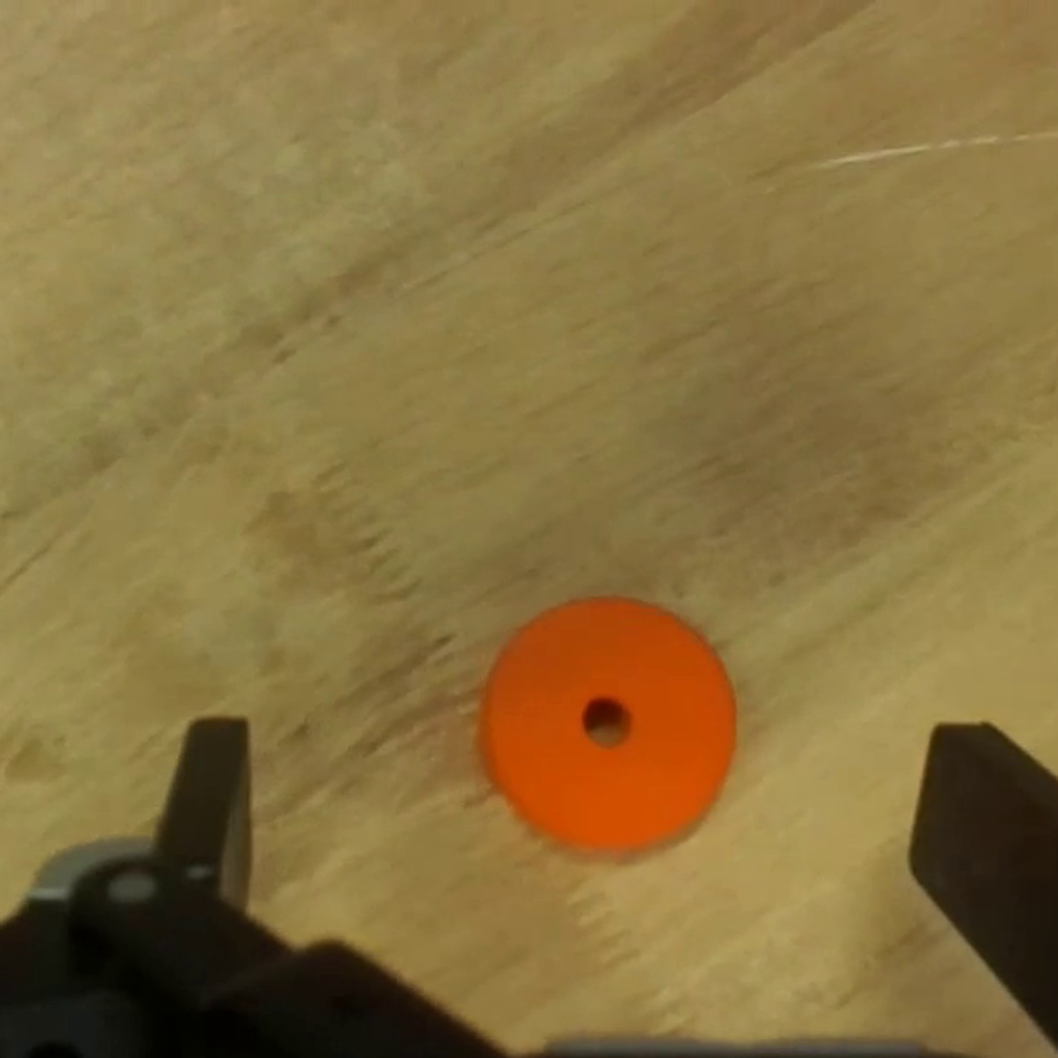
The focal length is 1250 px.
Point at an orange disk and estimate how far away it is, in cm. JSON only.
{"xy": [607, 783], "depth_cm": 18.5}
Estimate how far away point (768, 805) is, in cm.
19.2
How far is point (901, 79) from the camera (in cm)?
21.0
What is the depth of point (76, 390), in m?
0.205
